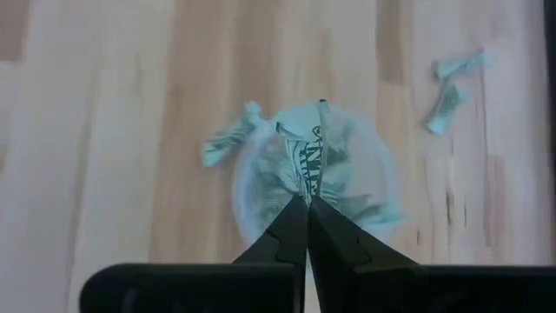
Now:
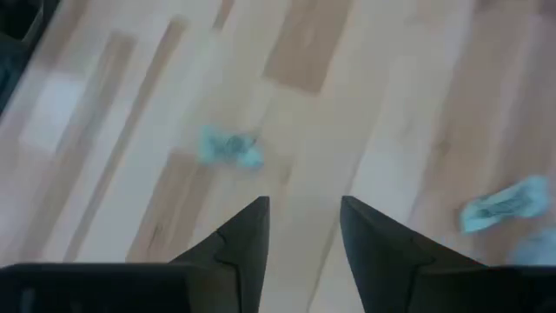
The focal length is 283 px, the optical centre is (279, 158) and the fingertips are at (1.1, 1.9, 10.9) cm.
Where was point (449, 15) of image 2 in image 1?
out of view
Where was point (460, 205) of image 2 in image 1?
[199, 143]
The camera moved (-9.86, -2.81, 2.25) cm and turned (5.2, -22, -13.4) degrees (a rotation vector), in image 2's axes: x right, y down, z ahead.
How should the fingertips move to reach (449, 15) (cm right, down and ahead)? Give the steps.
Same point in image 1: out of view, so can't triangulate
Depth by eye ≈ 21.7 cm
Right of the camera ≈ 13.3 cm
Down from the camera ≈ -11.1 cm
From the fingertips = (right, down, depth) - fingertips = (13.3, -11.1, 21.7) - (1.1, 1.9, 10.9) = (12.2, -13.0, 10.8) cm
Would the fingertips close on that exact spot? no
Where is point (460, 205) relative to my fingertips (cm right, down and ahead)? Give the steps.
Same point in image 1: (199, 143)
Lens distortion: small
Without the rotation = (199, 143) rotated by (-5.2, 22, 13.4) degrees = (311, 164)
Disparity in x = 311 - 460 = -149 px
Pixels from centre = 311 - 279 = 32 px
Depth = (focal length · move right - pixels from centre · move ahead) / disparity = (283 · (-9.86) - 32 · 2.25) / (-149) = (-2790.38 - 72) / (-149) = -2862.38 / (-149) = 19.2 cm
Right of the camera = (x - centre x) · depth / focal length = (460 - 279) · 19.2 / 283 = 12.3 cm
Down from the camera = (y - centre y) · depth / focal length = (205 - 158) · 19.2 / 283 = 3.2 cm
From the fingertips = (right, down, depth) - fingertips = (12.3, 3.2, 19.2) - (1.1, 1.9, 10.9) = (11.2, 1.3, 8.3) cm
Would the fingertips close on that exact spot? no
